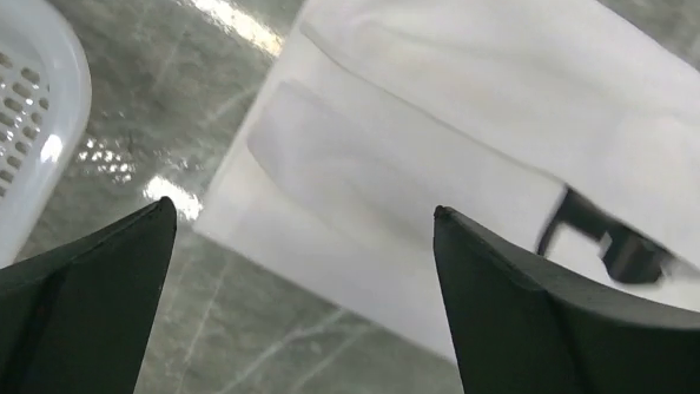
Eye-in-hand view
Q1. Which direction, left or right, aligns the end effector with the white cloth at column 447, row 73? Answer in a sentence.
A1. With the gripper as reference, the white cloth sits to the right.

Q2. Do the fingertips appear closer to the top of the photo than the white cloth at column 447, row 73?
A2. No.

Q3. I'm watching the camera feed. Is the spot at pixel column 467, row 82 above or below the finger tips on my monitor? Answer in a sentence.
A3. The spot at pixel column 467, row 82 appears above the finger tips in the picture.

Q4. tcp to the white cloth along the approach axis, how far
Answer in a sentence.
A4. Along the gripper's pointing direction, the white cloth lies ahead of the fingertips by 0.136 m.

